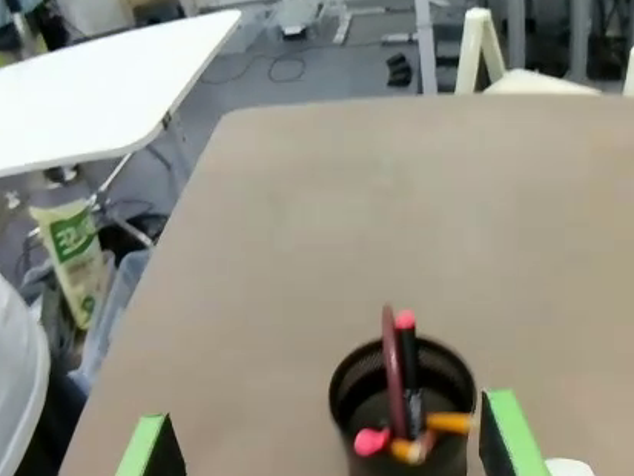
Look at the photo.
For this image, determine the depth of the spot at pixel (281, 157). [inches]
27.1
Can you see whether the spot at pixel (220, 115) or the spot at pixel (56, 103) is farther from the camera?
spot at pixel (220, 115)
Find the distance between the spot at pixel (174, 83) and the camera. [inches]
37.0
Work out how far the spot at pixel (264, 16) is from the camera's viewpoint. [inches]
150.4
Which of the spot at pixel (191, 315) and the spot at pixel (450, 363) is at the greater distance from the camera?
spot at pixel (191, 315)
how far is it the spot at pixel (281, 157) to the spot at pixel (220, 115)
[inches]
89.2
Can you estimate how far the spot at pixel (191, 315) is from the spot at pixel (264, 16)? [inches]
146.6
